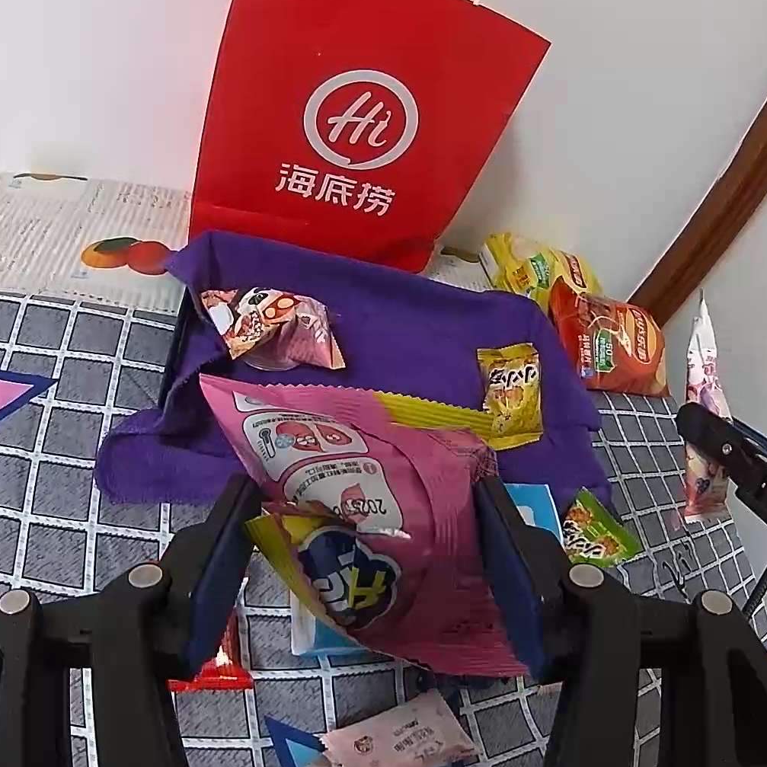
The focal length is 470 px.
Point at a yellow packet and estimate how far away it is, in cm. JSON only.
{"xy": [512, 397], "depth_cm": 34.1}
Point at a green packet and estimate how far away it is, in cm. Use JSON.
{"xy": [598, 530], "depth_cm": 27.5}
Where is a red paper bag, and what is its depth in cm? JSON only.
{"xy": [365, 126], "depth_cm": 31.2}
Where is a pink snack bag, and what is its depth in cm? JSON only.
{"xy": [373, 522], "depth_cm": 9.9}
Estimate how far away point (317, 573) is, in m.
0.10
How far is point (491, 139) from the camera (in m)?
0.33
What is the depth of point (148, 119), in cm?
37.4
